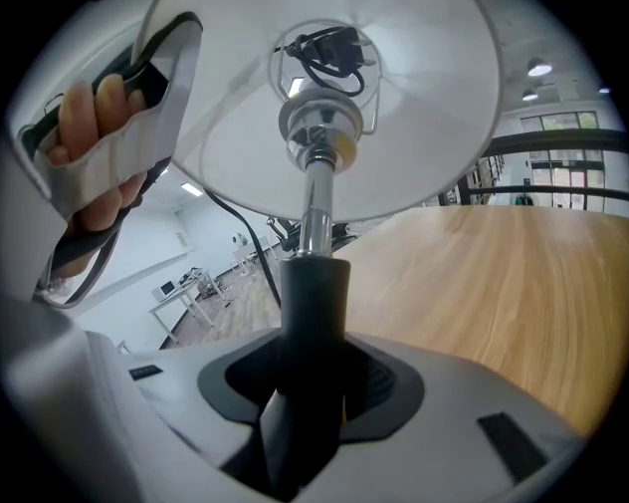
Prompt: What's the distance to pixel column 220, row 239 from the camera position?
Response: 15.3 feet

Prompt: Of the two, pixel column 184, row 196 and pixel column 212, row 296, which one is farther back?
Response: Pixel column 184, row 196

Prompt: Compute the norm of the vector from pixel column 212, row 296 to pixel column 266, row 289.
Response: 6.7 feet

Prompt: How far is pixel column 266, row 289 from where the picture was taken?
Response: 8.1 feet

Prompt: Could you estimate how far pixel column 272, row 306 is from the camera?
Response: 6.2 feet

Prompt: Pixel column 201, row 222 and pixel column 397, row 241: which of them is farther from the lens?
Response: Pixel column 201, row 222

